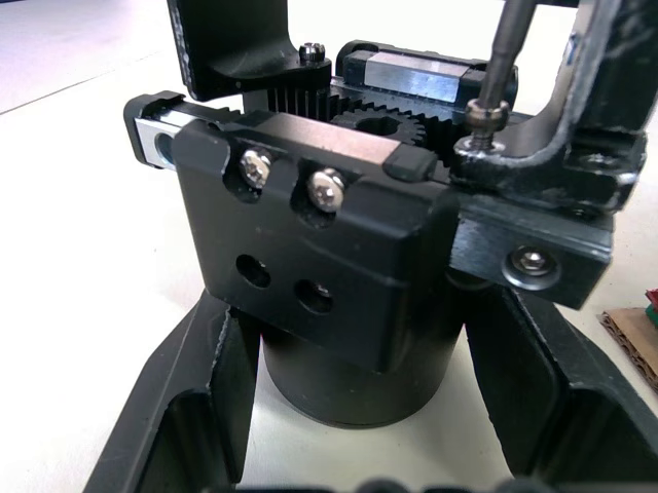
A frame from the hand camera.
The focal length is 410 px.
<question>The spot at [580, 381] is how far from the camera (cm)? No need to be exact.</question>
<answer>The spot at [580, 381] sits about 6 centimetres away.</answer>
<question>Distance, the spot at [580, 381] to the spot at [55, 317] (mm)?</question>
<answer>Roughly 125 millimetres in a straight line.</answer>
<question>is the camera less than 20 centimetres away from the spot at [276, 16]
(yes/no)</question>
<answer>Yes.</answer>
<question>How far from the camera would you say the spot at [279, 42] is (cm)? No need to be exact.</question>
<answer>8 centimetres or so.</answer>
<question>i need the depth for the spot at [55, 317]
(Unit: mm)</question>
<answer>The spot at [55, 317] sits about 113 millimetres away.</answer>
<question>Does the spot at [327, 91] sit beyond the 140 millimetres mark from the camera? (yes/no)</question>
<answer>No.</answer>
